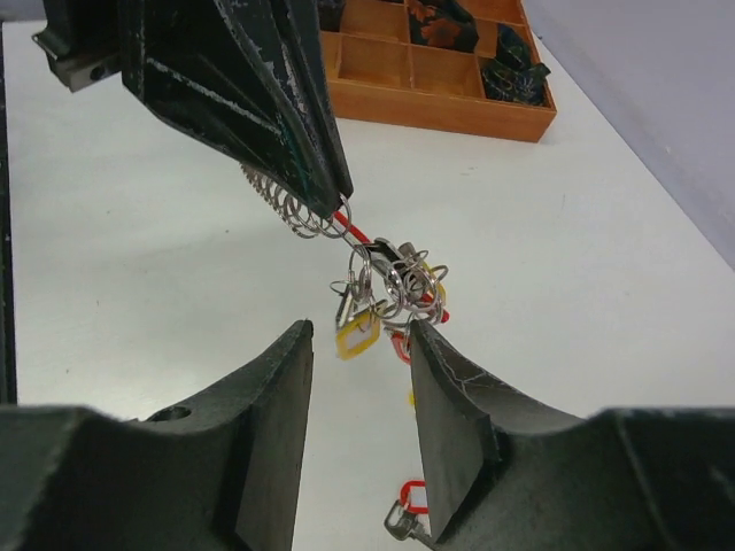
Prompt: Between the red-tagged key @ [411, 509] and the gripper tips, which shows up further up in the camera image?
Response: the gripper tips

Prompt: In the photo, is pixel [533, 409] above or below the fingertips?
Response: below

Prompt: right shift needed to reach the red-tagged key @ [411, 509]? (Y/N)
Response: Y

